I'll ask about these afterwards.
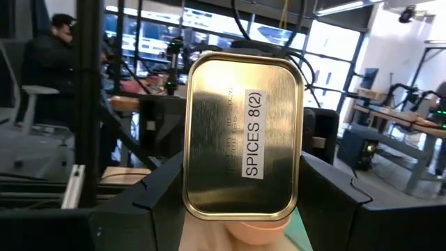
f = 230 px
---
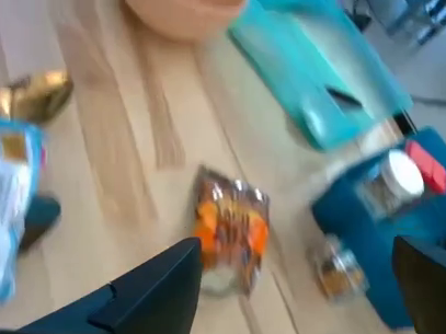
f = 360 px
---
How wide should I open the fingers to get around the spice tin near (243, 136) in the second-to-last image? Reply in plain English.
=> 46 mm, roughly.
